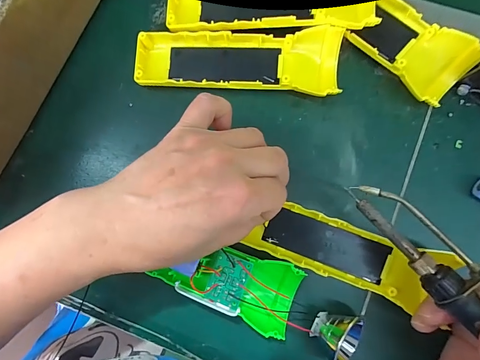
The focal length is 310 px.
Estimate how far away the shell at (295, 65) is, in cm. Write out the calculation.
Endpoints: (136, 49), (338, 61)
Real span ≈ 16.4 cm
Apparent span = √((338 - 136)² + (61 - 49)²) = 202 px
Depth = focal length · real span / apparent span = 310 · 16.4 / 202 = 25.2 cm
